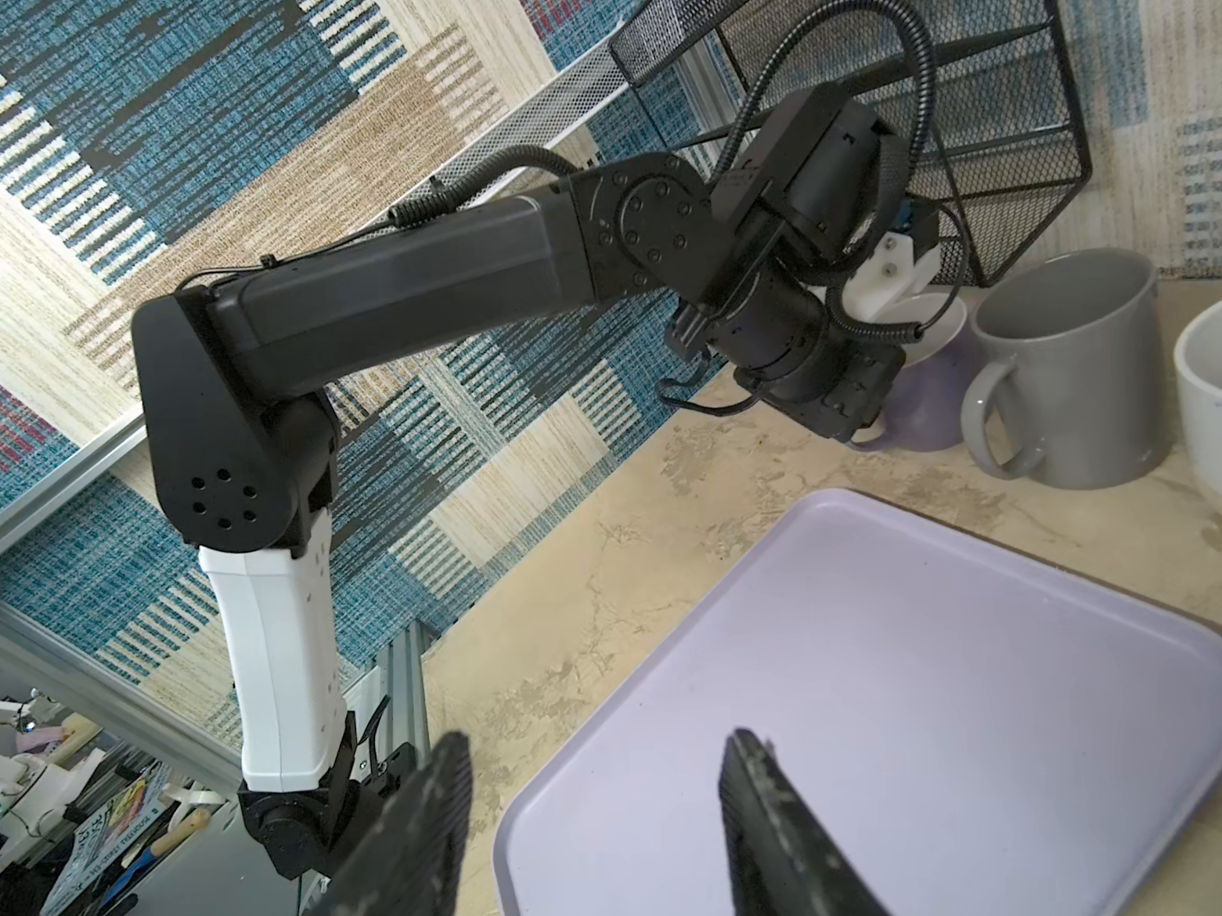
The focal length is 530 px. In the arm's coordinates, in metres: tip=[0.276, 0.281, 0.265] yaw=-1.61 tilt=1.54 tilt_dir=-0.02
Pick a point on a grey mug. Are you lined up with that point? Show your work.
Grey mug: at (1057, 374)
Going straight down, the gripper lands: below the image
Gap right in the image ~ 0.211 m
Gap up in the image ~ 0.215 m
Image right, in the arm's axes = (cos(yaw), sin(yaw)) = (cos(-1.61), sin(-1.61)) = (-0.039, -0.999)
Image up, in the arm's axes = (-sin(yaw), cos(yaw)) = (0.999, -0.039)
Move = gap right * image right + gap up * image up = 0.211 * (-0.039, -0.999) + 0.215 * (0.999, -0.039) = (0.207, -0.219) m
New position = tip + move = (0.276, 0.281) + (0.207, -0.219) = (0.483, 0.062) m
Length of the move = sqrt(0.207**2 + (-0.219)**2) = 0.301 m
Lined up (within 0.02 m)? 0.301 >= 0.02, so no
